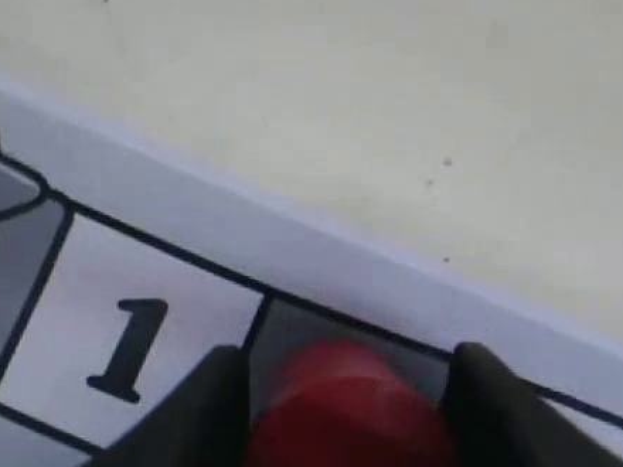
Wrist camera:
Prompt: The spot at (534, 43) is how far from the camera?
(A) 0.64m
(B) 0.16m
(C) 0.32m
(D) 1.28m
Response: B

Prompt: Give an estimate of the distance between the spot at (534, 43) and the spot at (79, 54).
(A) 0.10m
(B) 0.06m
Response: A

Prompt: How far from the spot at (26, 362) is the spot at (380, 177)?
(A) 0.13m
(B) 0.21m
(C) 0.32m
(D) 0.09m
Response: D

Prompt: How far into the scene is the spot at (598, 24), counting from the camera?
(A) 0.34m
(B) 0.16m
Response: B

